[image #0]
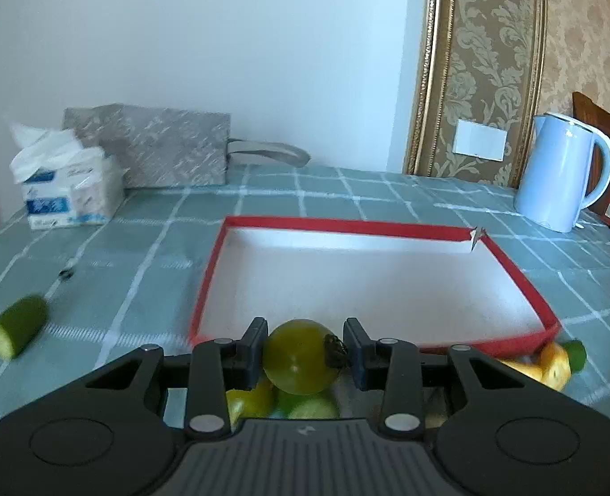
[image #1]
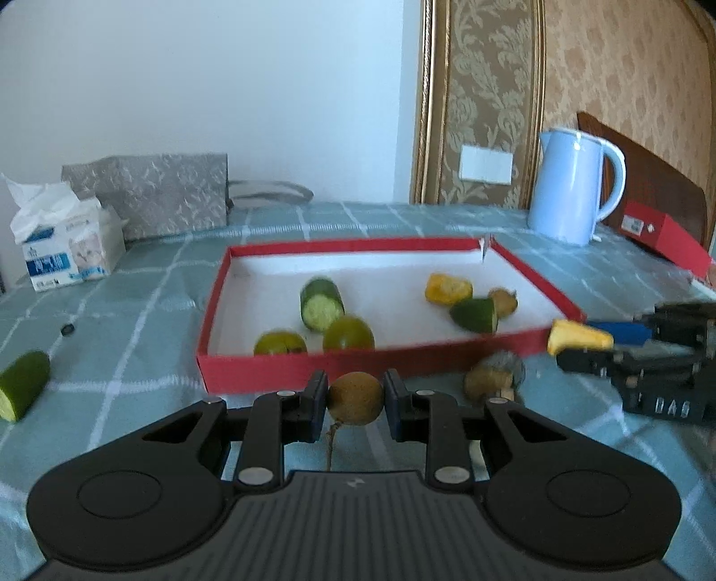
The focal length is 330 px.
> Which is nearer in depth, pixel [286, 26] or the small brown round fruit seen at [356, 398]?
small brown round fruit seen at [356, 398]
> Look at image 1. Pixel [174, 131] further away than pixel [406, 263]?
yes
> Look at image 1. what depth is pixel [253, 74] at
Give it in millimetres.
625
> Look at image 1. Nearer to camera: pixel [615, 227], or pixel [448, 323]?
pixel [448, 323]
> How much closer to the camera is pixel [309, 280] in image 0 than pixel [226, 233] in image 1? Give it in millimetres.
145
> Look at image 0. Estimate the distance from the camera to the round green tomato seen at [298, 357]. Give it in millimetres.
127
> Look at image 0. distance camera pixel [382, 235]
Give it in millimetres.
389
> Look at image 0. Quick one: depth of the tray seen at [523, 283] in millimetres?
300
